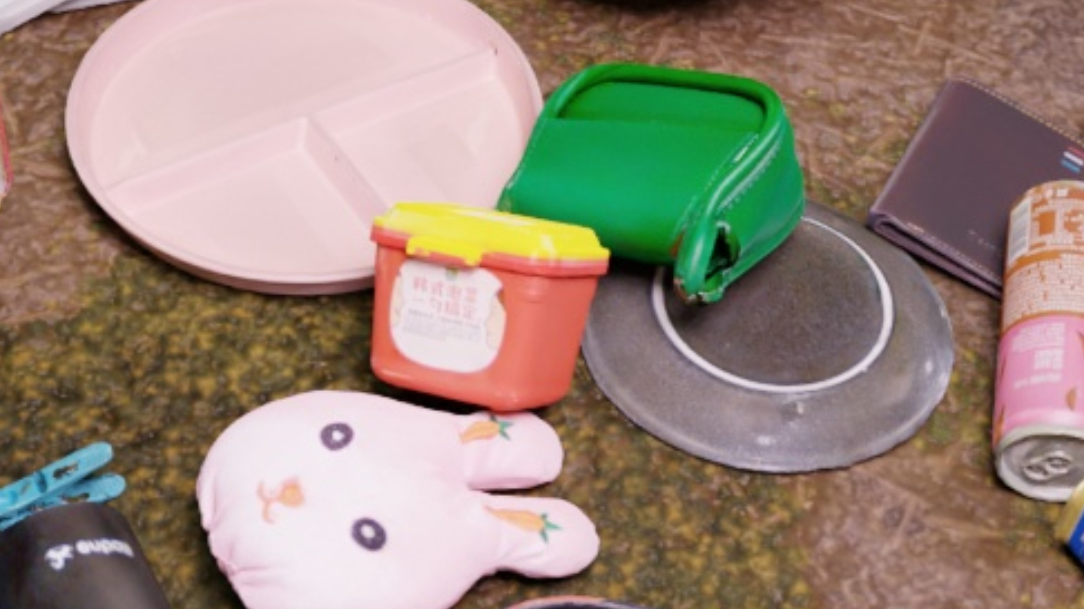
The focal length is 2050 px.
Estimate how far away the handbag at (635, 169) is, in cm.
95.0
